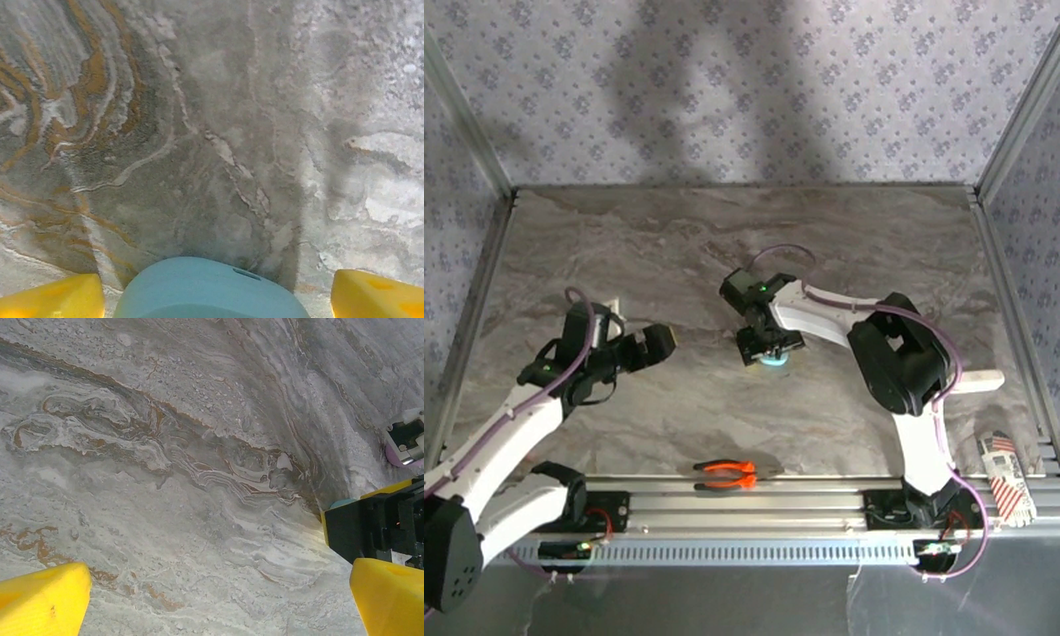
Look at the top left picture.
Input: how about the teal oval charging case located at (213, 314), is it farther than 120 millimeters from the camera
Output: no
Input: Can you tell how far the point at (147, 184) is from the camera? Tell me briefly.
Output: The camera is 86 millimeters from the point at (147, 184).
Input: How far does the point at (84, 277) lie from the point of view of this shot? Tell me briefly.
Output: Somewhere near 86 millimeters.
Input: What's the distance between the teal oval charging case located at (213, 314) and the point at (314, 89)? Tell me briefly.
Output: Roughly 60 millimeters.
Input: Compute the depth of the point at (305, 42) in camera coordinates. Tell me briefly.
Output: I'd estimate 79 millimeters.
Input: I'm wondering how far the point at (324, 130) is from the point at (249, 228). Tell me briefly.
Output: 35 millimeters
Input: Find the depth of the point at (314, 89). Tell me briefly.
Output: Around 83 millimeters.
